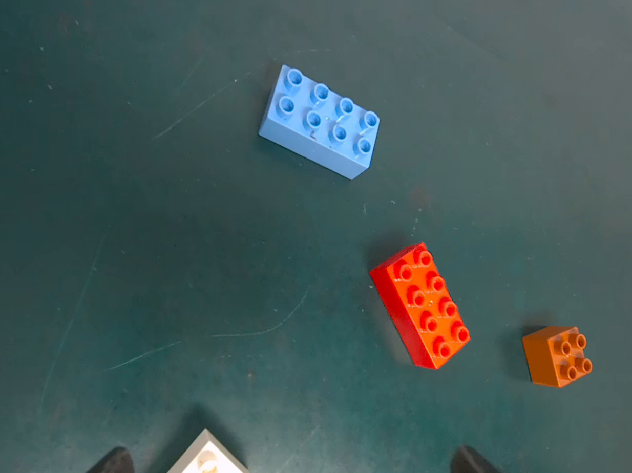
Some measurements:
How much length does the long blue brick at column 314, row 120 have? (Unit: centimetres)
Roughly 6.2 centimetres.
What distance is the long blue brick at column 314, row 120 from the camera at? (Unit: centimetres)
18.6 centimetres or so.
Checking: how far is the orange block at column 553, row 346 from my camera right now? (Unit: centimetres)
The orange block at column 553, row 346 sits about 22.8 centimetres away.
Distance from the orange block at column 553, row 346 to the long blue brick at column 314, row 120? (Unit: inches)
I'd say 8.1 inches.
